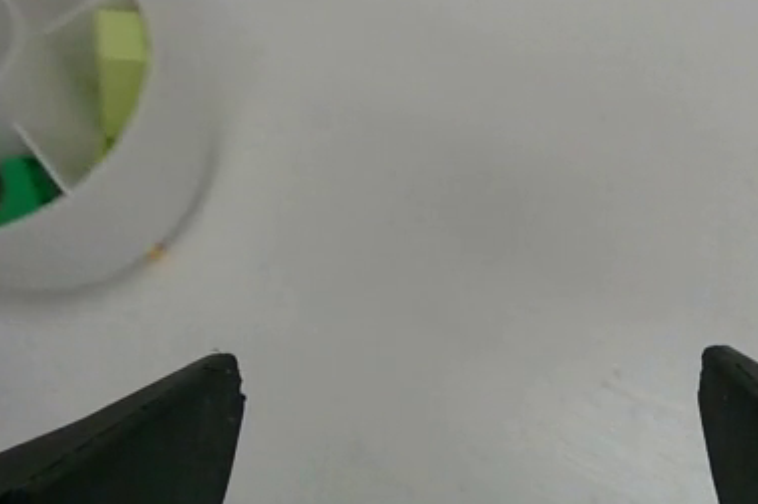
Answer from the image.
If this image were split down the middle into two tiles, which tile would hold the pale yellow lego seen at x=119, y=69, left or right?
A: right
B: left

B

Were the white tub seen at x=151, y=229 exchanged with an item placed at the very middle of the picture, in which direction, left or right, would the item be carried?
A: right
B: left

B

